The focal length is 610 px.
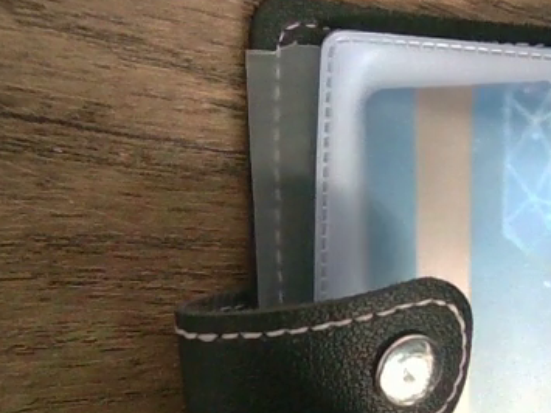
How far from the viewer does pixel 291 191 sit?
3.55 inches

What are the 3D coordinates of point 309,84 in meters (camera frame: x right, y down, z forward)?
(0.005, -0.017, 0.090)

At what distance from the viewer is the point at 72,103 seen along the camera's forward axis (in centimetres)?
8.1

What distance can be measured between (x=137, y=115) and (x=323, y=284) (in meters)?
0.036

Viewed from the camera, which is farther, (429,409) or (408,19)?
(408,19)

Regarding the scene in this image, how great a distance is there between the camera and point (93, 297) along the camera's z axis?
8.4 cm

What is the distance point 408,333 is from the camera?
0.075 metres

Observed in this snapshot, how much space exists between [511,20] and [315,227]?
2.11 inches

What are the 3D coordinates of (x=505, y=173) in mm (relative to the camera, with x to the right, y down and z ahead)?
(37, -5, 96)

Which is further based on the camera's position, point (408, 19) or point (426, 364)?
point (408, 19)

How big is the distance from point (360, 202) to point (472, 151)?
20 millimetres

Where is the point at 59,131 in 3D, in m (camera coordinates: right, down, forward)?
(-0.028, -0.010, 0.081)

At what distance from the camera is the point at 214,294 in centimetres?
9.0

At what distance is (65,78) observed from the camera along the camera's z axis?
3.17 inches

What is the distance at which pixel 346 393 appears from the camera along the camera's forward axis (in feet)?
0.245

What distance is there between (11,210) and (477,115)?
0.223 feet

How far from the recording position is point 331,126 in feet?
0.291

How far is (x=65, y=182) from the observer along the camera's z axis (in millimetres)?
82

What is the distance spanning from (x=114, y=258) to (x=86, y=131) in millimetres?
17

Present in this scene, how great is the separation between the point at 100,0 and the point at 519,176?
0.067m
